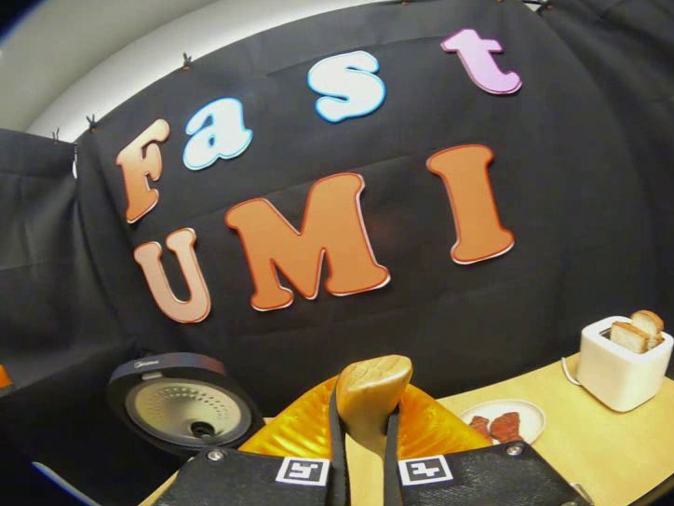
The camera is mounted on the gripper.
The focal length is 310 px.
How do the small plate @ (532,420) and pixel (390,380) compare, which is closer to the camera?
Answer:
Closer: pixel (390,380)
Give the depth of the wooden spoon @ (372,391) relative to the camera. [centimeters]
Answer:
Its depth is about 9.9 cm.
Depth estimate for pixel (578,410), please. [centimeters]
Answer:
Somewhere near 36.8 cm.
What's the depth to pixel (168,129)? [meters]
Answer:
The depth is 0.762 m.
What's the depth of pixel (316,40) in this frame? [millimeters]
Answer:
Approximately 649 mm.
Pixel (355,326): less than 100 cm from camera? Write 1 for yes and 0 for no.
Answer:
1
